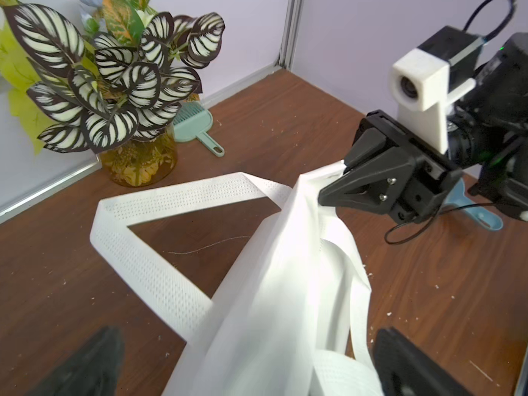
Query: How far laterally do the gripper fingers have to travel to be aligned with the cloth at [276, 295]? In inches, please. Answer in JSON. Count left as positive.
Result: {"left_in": -0.7}
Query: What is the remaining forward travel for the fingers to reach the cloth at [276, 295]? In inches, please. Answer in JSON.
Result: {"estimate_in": 1.9}
